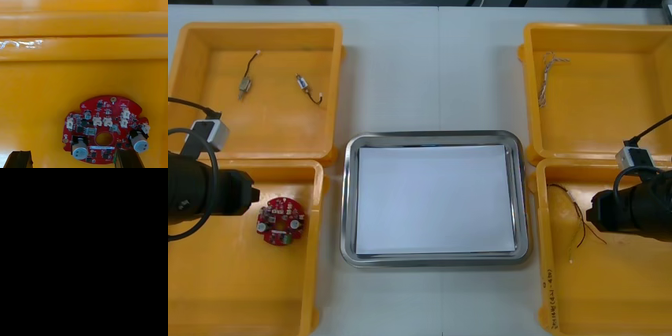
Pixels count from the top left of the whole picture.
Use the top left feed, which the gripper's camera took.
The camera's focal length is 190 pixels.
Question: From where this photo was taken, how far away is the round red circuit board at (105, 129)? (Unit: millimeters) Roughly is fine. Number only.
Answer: 200

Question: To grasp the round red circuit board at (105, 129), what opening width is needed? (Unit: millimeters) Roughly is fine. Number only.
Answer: 90

